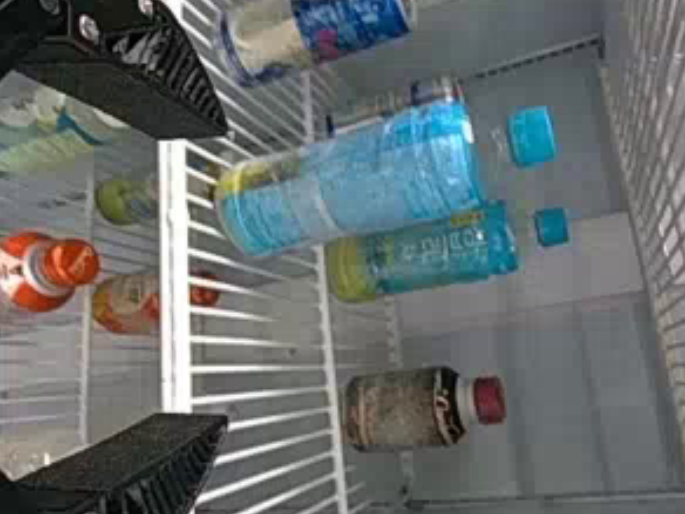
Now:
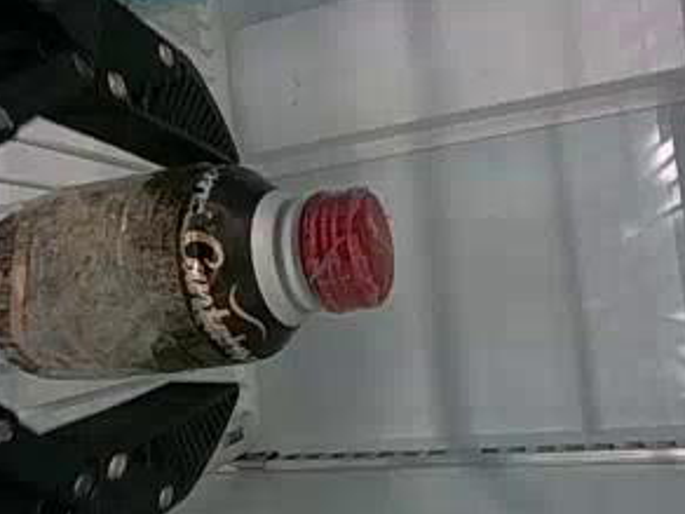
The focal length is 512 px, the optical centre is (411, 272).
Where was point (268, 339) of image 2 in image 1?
[458, 436]
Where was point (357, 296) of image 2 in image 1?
[496, 420]
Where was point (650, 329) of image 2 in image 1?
[636, 428]
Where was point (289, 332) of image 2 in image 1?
[467, 433]
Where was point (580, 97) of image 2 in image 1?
[588, 301]
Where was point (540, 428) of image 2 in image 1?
[578, 485]
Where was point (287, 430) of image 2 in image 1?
[429, 487]
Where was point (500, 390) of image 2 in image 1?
[554, 463]
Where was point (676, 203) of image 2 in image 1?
[645, 358]
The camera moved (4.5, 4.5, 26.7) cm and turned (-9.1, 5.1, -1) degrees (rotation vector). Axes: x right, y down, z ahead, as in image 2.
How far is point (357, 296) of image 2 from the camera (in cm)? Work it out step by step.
Same point in image 1: (496, 420)
Lens distortion: small
With the camera's turn undone = (496, 420) rotated by (9.1, -5.1, 1) degrees = (446, 335)
Parallax in x = 446 − 357 = 89 px
Pixels from centre = 446 − 411 = 35 px
Depth = (focal length × move right − pixels from centre × move ahead) / parallax = (512 × 4.5 − 35 × 26.7) / 89 = (2304 − 934.5) / 89 = 1369.5 / 89 = 15.4 cm
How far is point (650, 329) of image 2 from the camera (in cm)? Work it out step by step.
Same point in image 1: (636, 428)
Lens distortion: small
With the camera's turn undone = (636, 428) rotated by (9.1, -5.1, 1) degrees = (575, 342)
Parallax in x = 575 − 650 = -75 px
Pixels from centre = 575 − 411 = 164 px
Depth = (focal length × move right − pixels from centre × move ahead) / parallax = (512 × 4.5 − 164 × 26.7) / (-75) = (2304 − 4378.8) / (-75) = -2074.8 / (-75) = 27.7 cm
